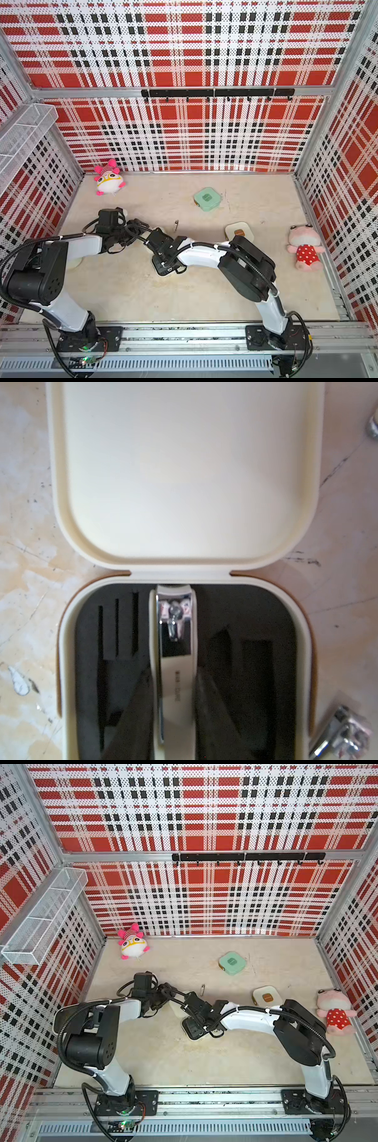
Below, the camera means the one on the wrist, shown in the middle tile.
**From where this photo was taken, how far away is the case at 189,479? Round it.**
Approx. 0.09m

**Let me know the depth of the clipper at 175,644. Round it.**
Approx. 0.09m

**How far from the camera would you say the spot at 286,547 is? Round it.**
Approx. 0.10m

